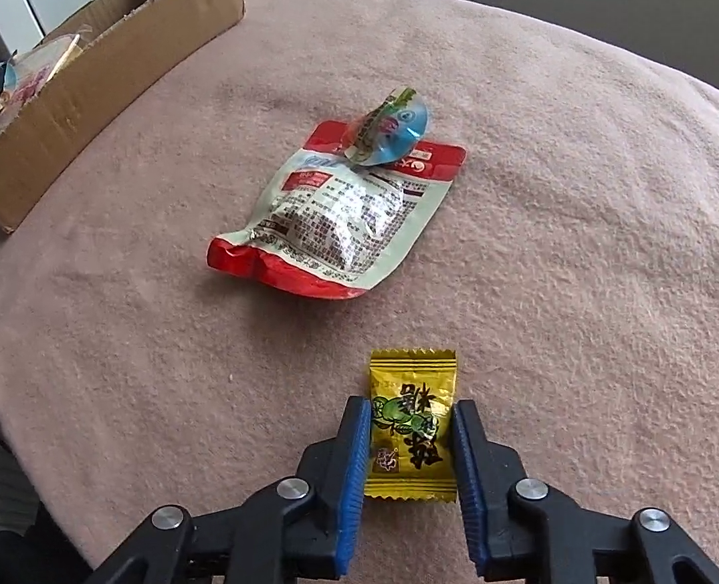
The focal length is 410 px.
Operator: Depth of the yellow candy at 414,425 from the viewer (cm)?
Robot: 11.0
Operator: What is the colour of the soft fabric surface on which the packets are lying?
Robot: Dusty pink
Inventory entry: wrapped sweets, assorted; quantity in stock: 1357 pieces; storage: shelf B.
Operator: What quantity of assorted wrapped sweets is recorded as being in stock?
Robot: 1357 pieces
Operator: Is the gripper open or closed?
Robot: The gripper is partly open, with its fingers on either side of a small packet.
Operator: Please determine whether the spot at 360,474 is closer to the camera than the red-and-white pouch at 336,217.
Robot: Yes
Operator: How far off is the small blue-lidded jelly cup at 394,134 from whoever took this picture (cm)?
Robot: 15.8
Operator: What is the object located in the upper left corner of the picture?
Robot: It is an open cardboard box.
